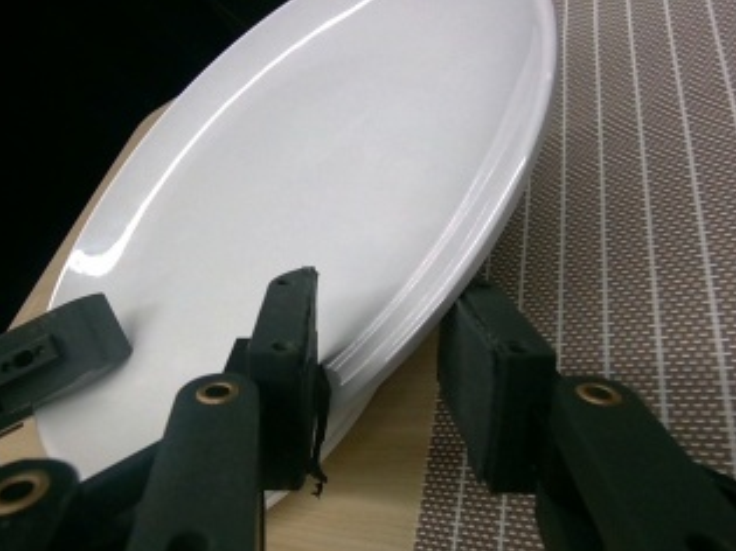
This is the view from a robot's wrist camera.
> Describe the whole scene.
Black gripper fingers straddle the rim of a large, glossy white plate, which looks tilted. Beneath it are a light wood-look surface and, on the right, a brownish woven mat with pale stripes. The upper left background is dark.
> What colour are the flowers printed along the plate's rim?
There are no flowers on the rim; the plate is plain white.
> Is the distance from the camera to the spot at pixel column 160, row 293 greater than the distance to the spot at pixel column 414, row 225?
yes
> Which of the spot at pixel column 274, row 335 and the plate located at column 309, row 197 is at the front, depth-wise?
the spot at pixel column 274, row 335
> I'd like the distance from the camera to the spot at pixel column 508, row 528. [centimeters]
13.6 cm
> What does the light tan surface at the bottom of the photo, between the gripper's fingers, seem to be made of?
Wood or a wood-look laminate
